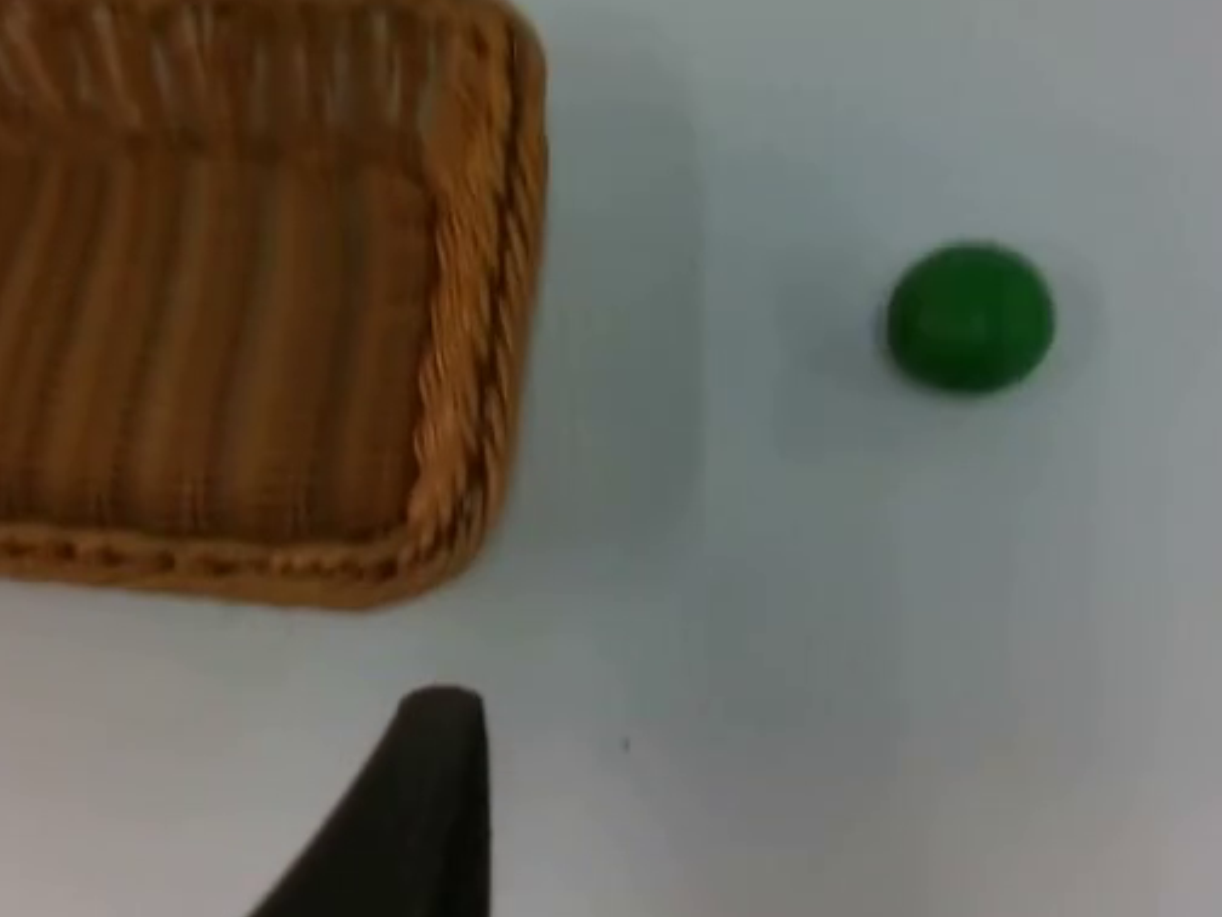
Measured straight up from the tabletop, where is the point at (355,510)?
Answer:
1.7 cm.
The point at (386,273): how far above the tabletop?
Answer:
1.5 cm.
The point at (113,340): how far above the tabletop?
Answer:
1.5 cm.
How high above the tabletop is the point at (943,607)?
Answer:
0.0 cm.
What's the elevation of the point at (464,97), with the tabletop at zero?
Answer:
4.4 cm.
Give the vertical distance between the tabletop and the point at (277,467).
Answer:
1.6 cm.
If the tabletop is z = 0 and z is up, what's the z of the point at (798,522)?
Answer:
0.0 cm.
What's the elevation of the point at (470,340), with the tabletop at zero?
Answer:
6.2 cm.
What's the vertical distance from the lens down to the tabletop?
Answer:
38.2 cm.
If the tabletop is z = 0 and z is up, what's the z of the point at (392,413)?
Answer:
1.6 cm.
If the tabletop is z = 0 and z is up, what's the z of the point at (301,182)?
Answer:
1.5 cm.
